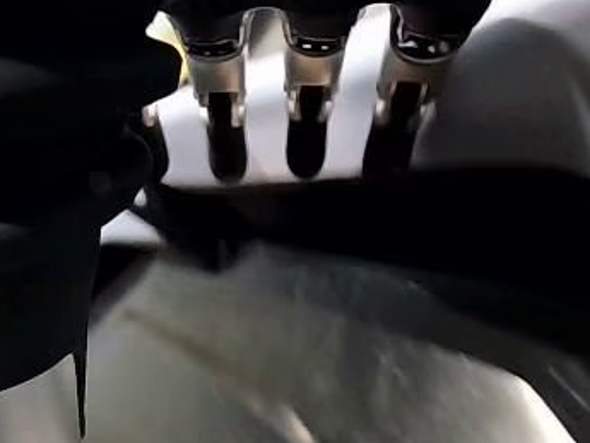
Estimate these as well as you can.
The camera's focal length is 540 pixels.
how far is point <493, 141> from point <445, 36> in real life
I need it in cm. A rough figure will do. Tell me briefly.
About 5 centimetres apart.
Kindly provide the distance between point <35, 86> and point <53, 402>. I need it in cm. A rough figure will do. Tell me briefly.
4 centimetres or so.
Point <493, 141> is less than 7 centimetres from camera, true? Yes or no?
no
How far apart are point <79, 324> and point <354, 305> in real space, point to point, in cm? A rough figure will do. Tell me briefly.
Straight line: 12 centimetres.
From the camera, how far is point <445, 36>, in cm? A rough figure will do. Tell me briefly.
Roughly 11 centimetres.
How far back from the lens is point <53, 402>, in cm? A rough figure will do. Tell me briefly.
About 7 centimetres from the camera.
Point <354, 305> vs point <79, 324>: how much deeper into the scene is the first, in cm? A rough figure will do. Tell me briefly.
11 centimetres, approximately.
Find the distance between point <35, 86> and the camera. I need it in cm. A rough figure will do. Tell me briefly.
5 centimetres from the camera.
